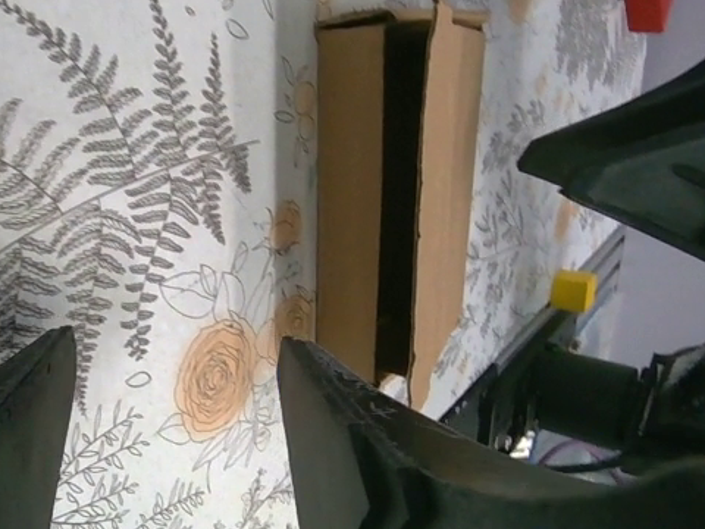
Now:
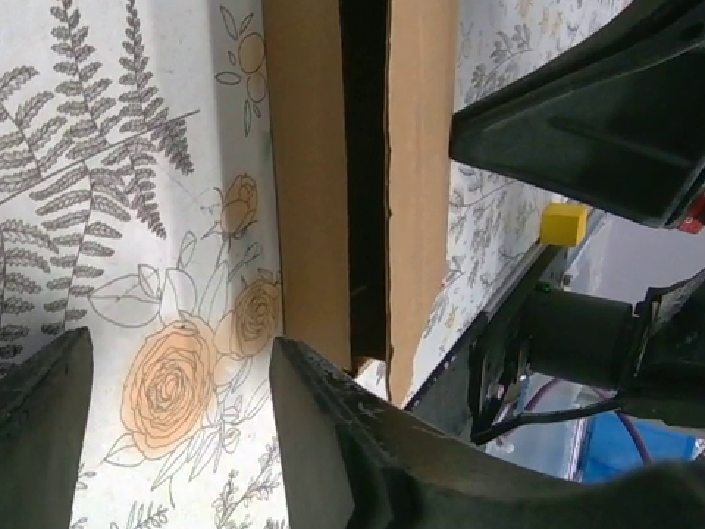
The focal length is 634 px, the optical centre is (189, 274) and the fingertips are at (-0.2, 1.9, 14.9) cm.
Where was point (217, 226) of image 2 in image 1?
[265, 241]
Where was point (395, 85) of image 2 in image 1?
[429, 130]
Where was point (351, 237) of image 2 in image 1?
[380, 261]
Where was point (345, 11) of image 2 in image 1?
[388, 69]
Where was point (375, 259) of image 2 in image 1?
[403, 275]
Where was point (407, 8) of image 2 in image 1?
[440, 71]
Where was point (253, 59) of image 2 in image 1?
[305, 103]
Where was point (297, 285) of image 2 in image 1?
[329, 304]
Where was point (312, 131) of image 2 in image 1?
[351, 167]
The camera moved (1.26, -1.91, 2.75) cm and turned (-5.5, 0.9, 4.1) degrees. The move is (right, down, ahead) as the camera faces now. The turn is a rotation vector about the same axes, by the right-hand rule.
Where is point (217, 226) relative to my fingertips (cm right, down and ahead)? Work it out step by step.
Match in image 1: (265, 241)
Lens distortion: small
Corrected for the turn = (265, 241) rotated by (5.5, -0.9, -4.1) degrees = (251, 175)
Shift in y = 175 - 226 = -51 px
Pixels from centre = 175 - 274 = -99 px
Depth = (focal length * move down - pixels from centre * move ahead) / shift = (634 * (-1.91) - (-99) * 2.75) / (-51) = (-1210.94 - (-272.25)) / (-51) = -938.69 / (-51) = 18.4 cm
Right of the camera = (x - centre x) * depth / focal length = (217 - 189) * 18.4 / 634 = 0.8 cm
Down from the camera = (y - centre y) * depth / focal length = (226 - 274) * 18.4 / 634 = -1.4 cm
Offset = (right, down, depth) - fingertips = (0.8, -1.4, 18.4) - (-0.2, 1.9, 14.9) = (1.0, -3.3, 3.5) cm
Between the fingers? no
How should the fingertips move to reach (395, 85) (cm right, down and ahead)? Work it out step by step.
Match in image 1: (429, 130)
Lens distortion: small
Corrected for the turn = (429, 130) rotated by (5.5, -0.9, -4.1) degrees = (411, 48)
Shift in y = 48 - 85 = -37 px
Pixels from centre = 48 - 274 = -226 px
Depth = (focal length * move down - pixels from centre * move ahead) / shift = (634 * (-1.91) - (-226) * 2.75) / (-37) = (-1210.94 - (-621.5)) / (-37) = -589.44 / (-37) = 15.9 cm
Right of the camera = (x - centre x) * depth / focal length = (395 - 189) * 15.9 / 634 = 5.2 cm
Down from the camera = (y - centre y) * depth / focal length = (85 - 274) * 15.9 / 634 = -4.7 cm
Offset = (right, down, depth) - fingertips = (5.2, -4.7, 15.9) - (-0.2, 1.9, 14.9) = (5.4, -6.6, 1.0) cm
Between the fingers? no
